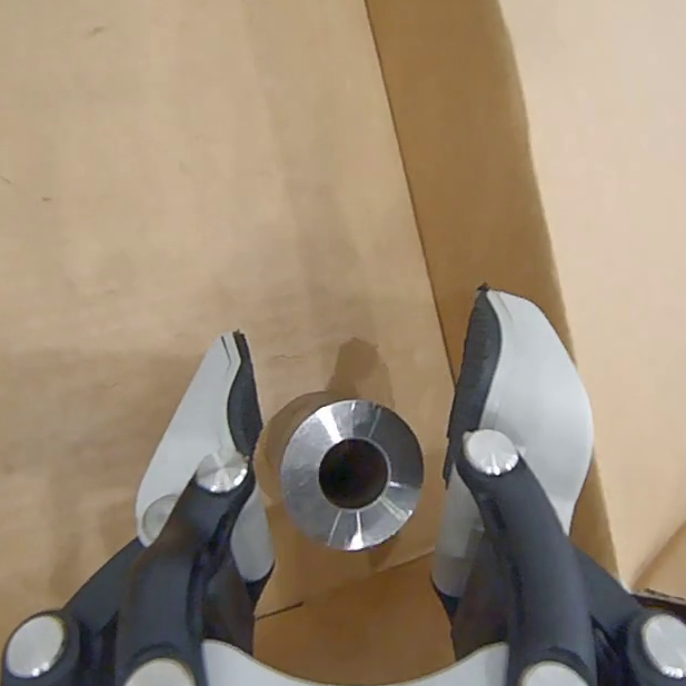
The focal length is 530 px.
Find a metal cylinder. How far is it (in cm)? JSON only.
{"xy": [351, 460], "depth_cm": 14.2}
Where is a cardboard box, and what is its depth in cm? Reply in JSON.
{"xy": [100, 73], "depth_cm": 16.9}
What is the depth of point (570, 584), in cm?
7.0
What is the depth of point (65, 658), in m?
0.066
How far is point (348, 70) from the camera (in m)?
0.191
